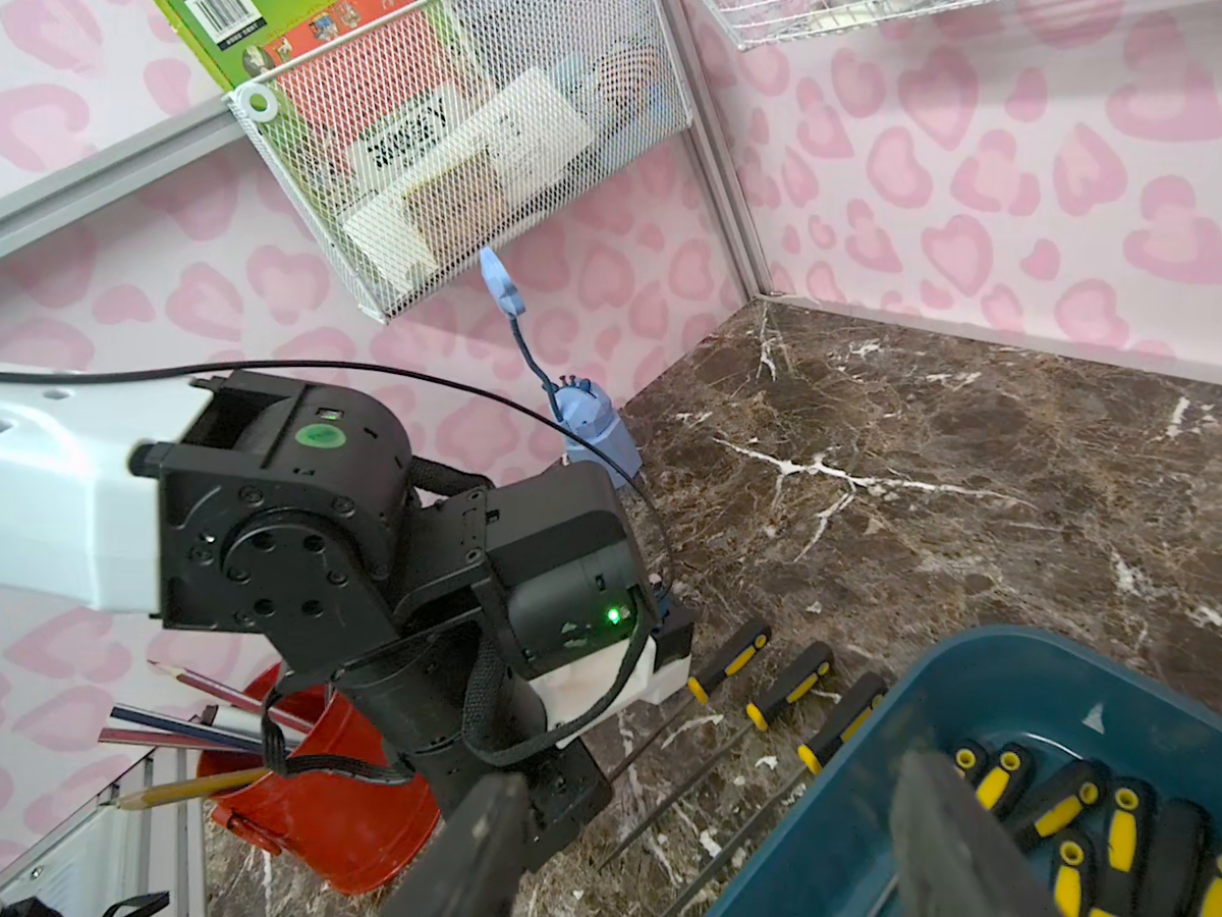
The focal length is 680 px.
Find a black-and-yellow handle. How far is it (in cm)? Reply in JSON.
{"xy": [810, 665], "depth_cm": 41.0}
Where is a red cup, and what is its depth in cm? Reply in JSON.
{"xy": [354, 826], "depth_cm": 41.1}
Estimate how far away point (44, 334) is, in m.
0.519
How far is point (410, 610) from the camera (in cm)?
23.9
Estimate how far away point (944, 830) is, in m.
0.081
